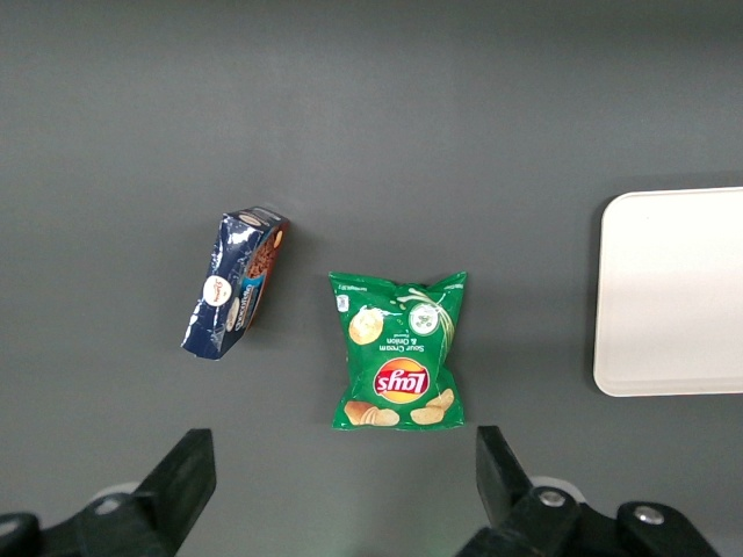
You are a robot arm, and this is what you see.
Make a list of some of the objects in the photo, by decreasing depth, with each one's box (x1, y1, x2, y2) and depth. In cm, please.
- white plastic tray: [594, 187, 743, 396]; 56.2 cm
- green chip bag: [330, 272, 467, 431]; 51.5 cm
- dark blue cookie package: [181, 207, 289, 360]; 44.9 cm

